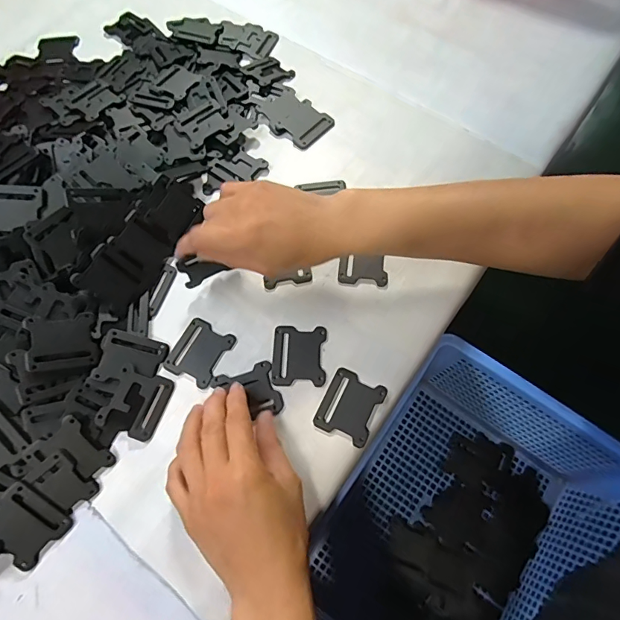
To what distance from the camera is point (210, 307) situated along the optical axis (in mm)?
376

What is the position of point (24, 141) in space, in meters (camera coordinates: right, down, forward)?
(-0.257, -0.151, 0.381)

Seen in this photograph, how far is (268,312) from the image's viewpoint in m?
0.37

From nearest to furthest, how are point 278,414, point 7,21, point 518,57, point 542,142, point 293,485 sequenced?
1. point 293,485
2. point 278,414
3. point 542,142
4. point 518,57
5. point 7,21

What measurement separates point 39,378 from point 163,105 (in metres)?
0.30

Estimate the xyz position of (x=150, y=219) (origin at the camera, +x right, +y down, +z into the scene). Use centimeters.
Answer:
(-14.5, -8.2, 38.4)

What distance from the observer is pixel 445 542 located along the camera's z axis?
439 mm

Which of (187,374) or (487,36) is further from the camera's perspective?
(487,36)

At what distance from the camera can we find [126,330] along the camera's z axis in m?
0.36

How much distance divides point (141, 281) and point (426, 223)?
0.25m

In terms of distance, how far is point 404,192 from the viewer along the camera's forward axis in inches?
12.31

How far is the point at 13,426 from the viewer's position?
1.030 feet

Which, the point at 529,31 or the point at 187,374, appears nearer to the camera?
the point at 187,374

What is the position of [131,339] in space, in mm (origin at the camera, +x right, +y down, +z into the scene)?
(-148, 24, 353)

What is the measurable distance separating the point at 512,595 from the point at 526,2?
26.39 inches

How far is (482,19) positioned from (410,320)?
0.40 meters

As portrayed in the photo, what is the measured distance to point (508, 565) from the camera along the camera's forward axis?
438 mm

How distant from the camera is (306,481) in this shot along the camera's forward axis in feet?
1.03

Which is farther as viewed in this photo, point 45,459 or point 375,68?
point 375,68

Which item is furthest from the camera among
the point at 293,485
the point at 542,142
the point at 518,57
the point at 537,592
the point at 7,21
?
the point at 7,21

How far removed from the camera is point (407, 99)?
0.47m

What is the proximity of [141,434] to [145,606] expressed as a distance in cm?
11.5

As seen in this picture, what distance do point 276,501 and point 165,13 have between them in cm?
58.2
